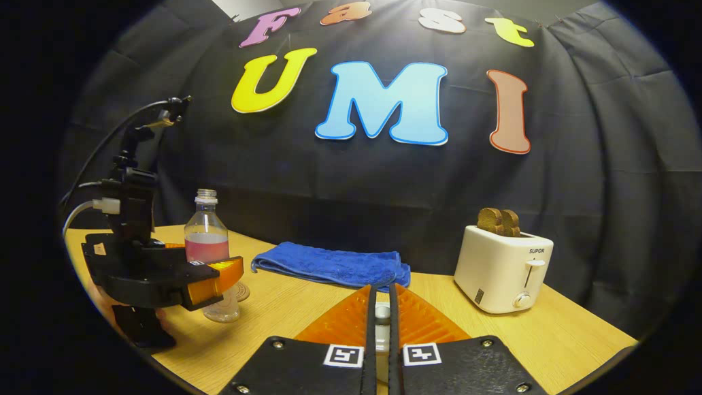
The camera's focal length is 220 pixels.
(1) Tell me which of the spot at (330, 340) and the spot at (383, 107) sits nearer to the lens. Tell me briefly.
Solution: Closer: the spot at (330, 340)
(2) What is the depth value of the spot at (483, 74) in millimeters? Tell me briefly.
Solution: 484 mm.
(3) Depth estimate for the spot at (371, 69), please. Give it in millimeters. Tell me briefly.
Solution: Somewhere near 556 mm.
(4) The spot at (441, 80) closer than 200 mm to the lens?
Solution: no
(5) At what distance from the camera does the spot at (326, 246) appear in millimeters? Tell me briefly.
Solution: Close to 590 mm.
(6) What depth does the camera see the spot at (321, 134) at in millimeters? Tell me briefly.
Solution: The camera is 577 mm from the spot at (321, 134).
